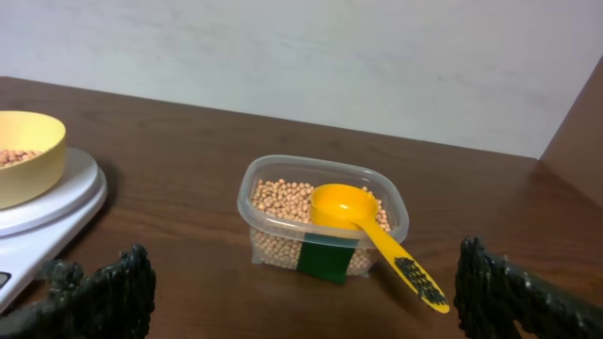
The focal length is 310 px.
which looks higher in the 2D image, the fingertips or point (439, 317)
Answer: the fingertips
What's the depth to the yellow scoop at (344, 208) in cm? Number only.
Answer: 28.9
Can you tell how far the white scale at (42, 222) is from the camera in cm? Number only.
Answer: 26.3
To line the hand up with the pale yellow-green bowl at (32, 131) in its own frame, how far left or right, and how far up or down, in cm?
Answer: left 27.6, down 2.4
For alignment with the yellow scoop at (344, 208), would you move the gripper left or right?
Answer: right
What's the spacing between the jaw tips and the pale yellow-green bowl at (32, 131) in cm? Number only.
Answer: 35.7
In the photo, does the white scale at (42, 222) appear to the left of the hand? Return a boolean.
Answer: true
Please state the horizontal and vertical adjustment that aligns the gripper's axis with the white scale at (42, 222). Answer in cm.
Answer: left 22.3, down 8.1
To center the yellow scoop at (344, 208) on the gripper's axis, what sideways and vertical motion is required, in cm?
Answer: right 4.2, down 8.4
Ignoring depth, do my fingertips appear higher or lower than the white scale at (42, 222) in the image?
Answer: lower
